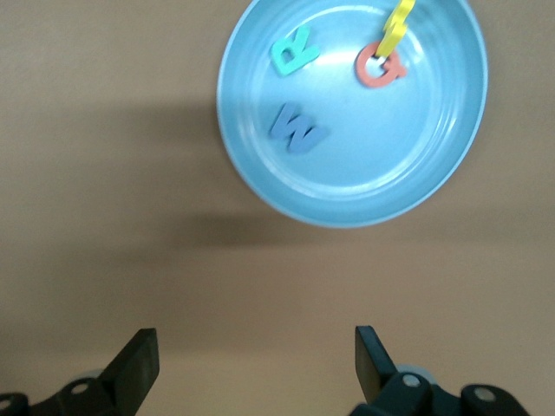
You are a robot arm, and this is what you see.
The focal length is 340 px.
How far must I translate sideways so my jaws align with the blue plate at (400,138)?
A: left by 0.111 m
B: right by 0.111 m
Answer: B: right by 0.111 m
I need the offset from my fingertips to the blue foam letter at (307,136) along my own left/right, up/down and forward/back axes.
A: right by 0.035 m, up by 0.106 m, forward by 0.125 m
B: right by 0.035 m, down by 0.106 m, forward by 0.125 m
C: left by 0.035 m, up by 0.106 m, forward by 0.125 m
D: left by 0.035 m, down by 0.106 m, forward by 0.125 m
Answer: A: right by 0.035 m, up by 0.106 m, forward by 0.125 m
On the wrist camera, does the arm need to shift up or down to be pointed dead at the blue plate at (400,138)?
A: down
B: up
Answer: B: up
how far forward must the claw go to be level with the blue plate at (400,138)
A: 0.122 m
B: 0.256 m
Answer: A: 0.122 m
